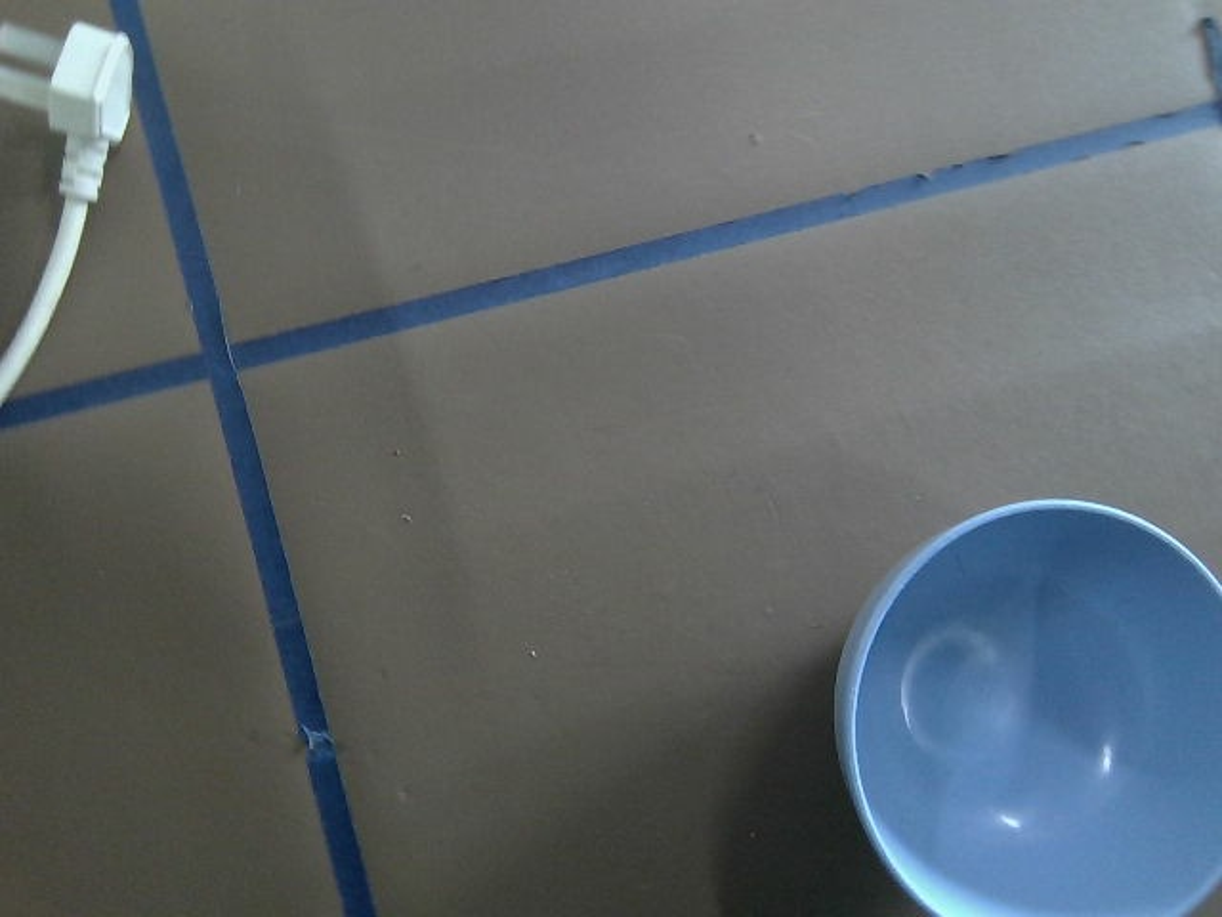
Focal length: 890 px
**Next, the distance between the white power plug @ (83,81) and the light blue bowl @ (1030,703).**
around 371mm

